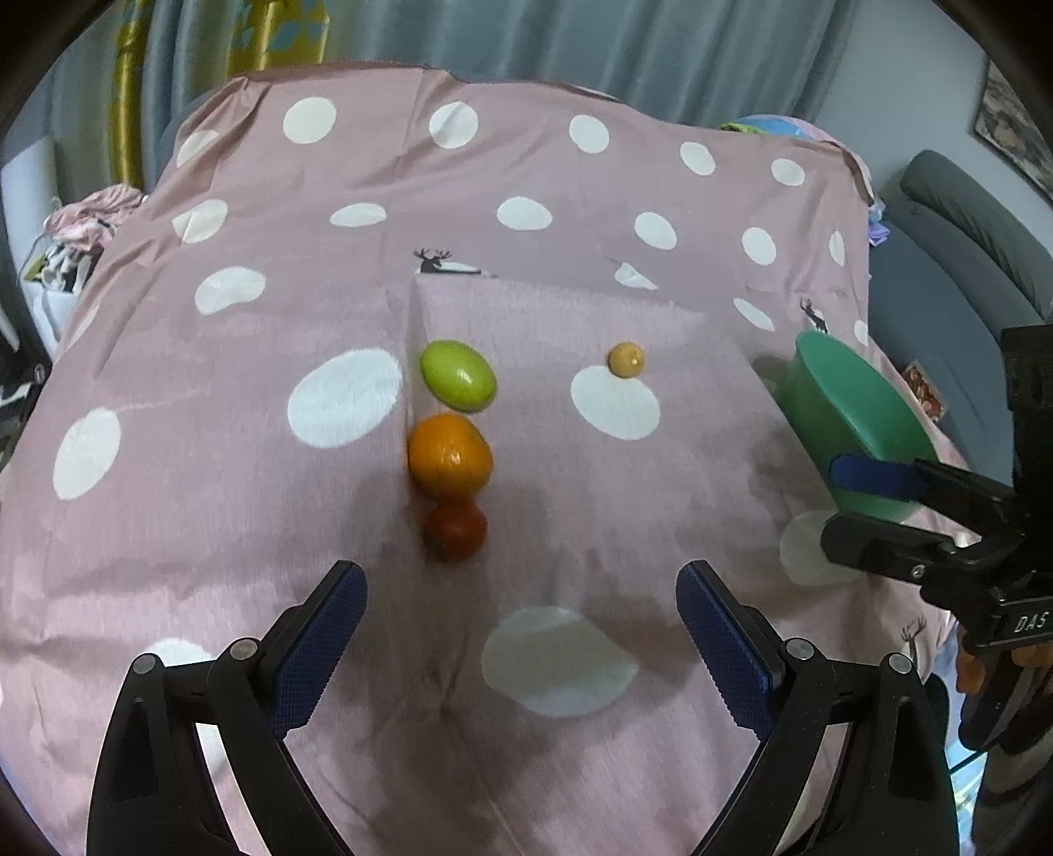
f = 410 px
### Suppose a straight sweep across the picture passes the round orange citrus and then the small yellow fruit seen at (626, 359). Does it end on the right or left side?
right

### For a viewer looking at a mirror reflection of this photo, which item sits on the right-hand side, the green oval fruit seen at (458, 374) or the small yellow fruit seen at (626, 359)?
the green oval fruit

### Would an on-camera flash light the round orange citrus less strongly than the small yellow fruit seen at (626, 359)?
no

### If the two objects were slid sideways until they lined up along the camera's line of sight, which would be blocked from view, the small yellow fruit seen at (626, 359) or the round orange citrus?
the small yellow fruit

